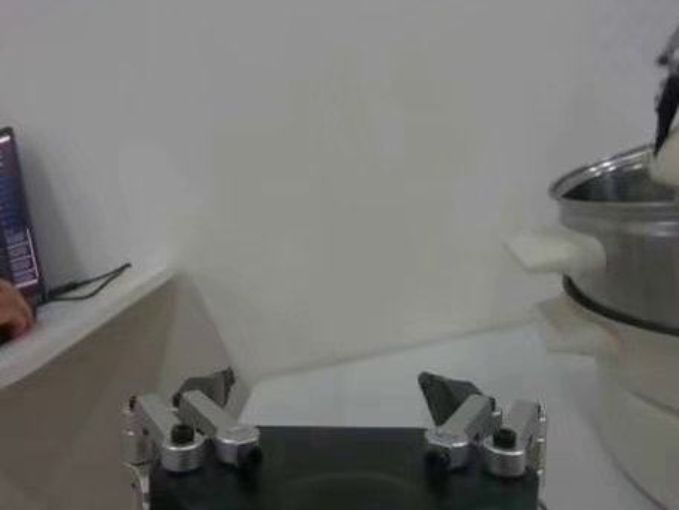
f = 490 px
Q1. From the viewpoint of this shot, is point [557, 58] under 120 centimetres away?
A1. Yes.

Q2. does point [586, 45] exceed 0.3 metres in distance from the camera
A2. Yes.

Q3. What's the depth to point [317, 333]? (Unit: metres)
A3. It's about 0.679 metres away.

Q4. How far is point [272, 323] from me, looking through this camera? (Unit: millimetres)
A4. 684 millimetres or so.

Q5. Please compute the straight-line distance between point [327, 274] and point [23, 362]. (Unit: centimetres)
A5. Roughly 37.5 centimetres in a straight line.

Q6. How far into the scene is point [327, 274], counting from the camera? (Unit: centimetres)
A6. The depth is 66.3 centimetres.

